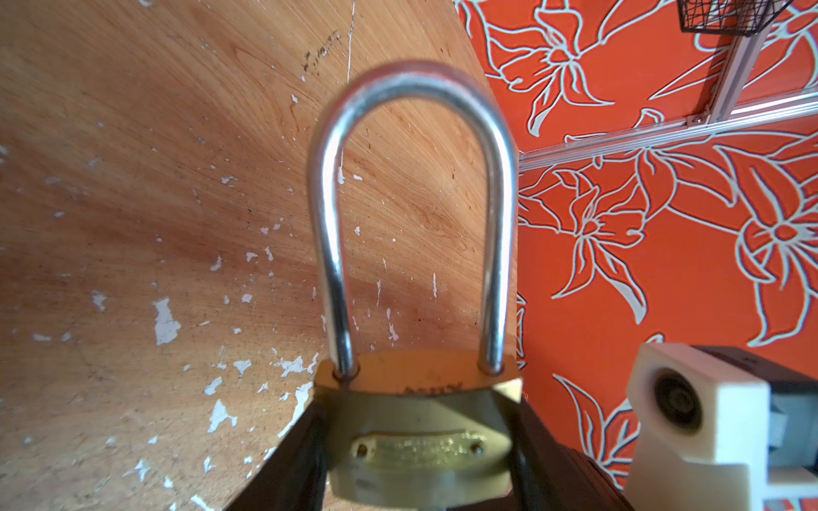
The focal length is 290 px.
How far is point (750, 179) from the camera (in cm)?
55.9
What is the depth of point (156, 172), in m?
0.14
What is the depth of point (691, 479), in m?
0.11
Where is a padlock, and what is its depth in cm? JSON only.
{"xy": [421, 409], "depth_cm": 7.2}
